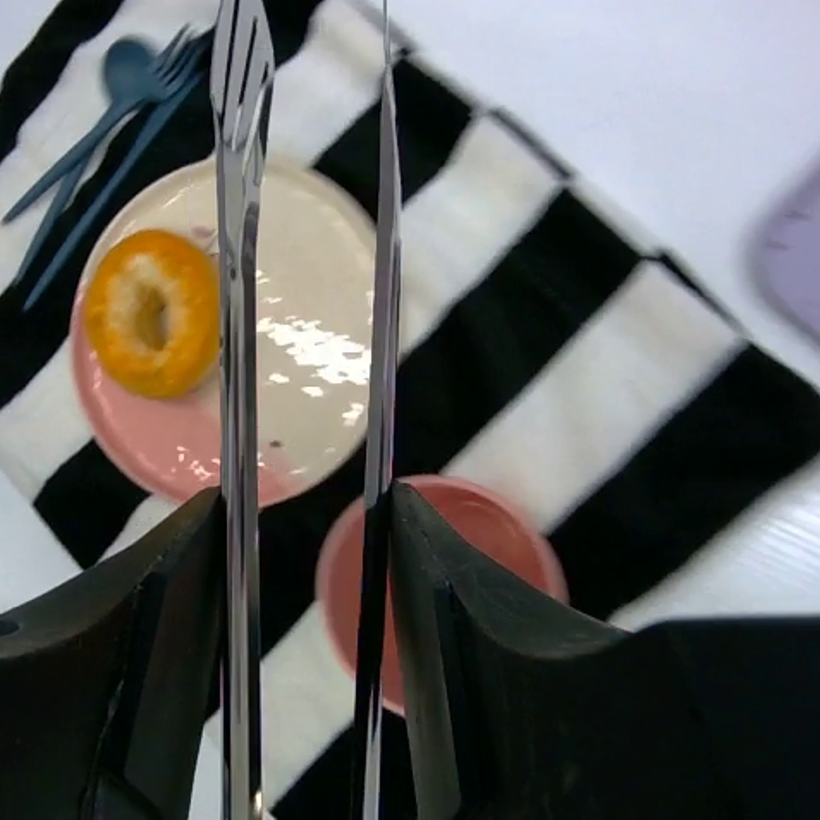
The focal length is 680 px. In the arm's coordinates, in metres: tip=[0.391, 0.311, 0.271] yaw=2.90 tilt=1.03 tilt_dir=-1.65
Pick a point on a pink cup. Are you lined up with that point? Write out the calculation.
Pink cup: pixel (475, 511)
Going straight down, the gripper lands at: (438, 502)
Offset right in the image ≈ 0.027 m
Offset up in the image ≈ -0.005 m
Image right, in the arm's axes = (cos(yaw), sin(yaw)) = (cos(2.90), sin(2.90)) = (-0.971, 0.239)
Image up, in the arm's axes = (-sin(yaw), cos(yaw)) = (-0.239, -0.971)
Move = offset right × image right + offset up × image up = 0.027 × (-0.971, 0.239) + (-0.005) × (-0.239, -0.971) = (-0.025, 0.011) m
New position = tip + move = (0.391, 0.311) + (-0.025, 0.011) = (0.366, 0.322) m
Distance to move = √((-0.025)² + 0.011²) = 0.027 m
Lined up (within 0.02 m)? 0.027 ≥ 0.02, so no
